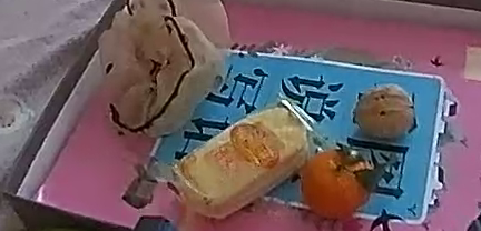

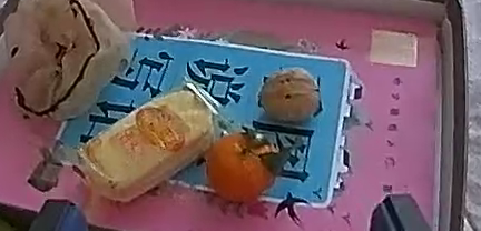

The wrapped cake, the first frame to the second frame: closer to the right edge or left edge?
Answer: left edge
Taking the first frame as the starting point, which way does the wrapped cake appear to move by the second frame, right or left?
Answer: left
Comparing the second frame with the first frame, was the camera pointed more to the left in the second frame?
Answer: no
